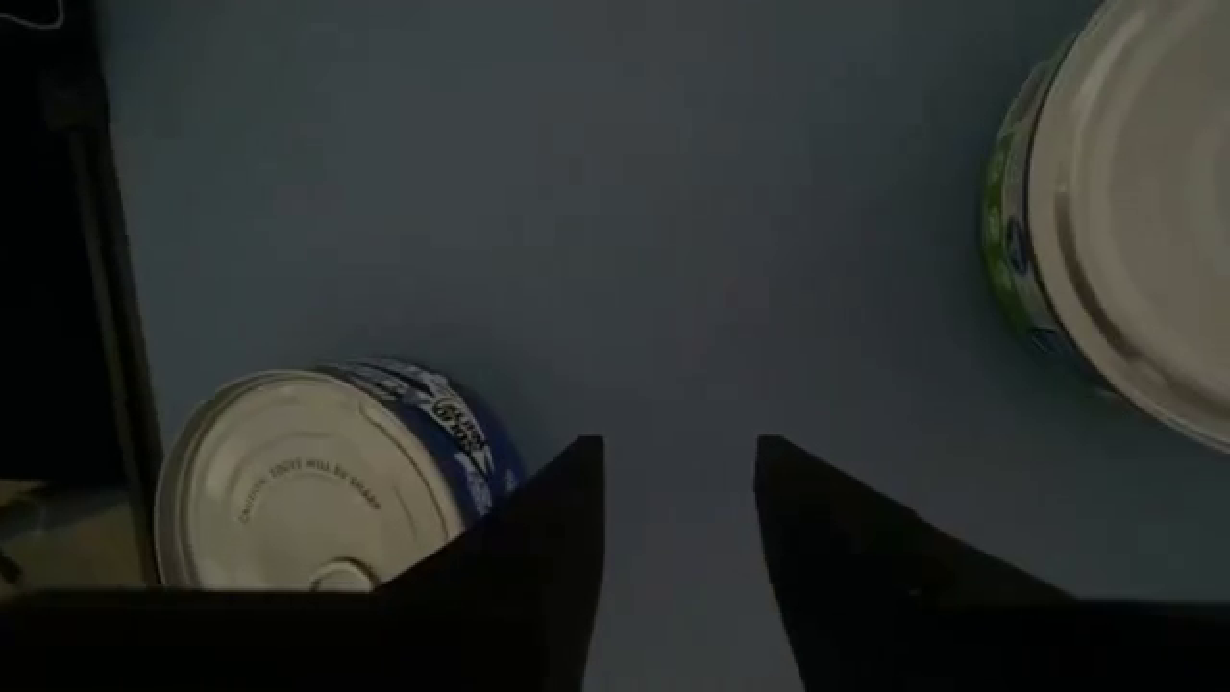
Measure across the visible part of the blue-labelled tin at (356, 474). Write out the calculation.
Real size ≈ 8.5 cm
Edge pixels: (160, 474), (521, 474)
Size in the image = 521 - 160 = 361 px
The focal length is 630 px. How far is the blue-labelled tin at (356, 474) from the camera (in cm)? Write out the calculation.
Depth = focal length · real size / size in the image = 630 · 8.5 / 361 = 14.8 cm
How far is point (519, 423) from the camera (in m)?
0.156
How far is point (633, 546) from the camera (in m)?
0.151
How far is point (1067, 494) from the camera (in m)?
0.125
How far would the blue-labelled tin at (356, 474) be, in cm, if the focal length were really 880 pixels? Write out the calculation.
Depth = focal length · real size / size in the image = 880 · 8.5 / 361 = 20.7 cm
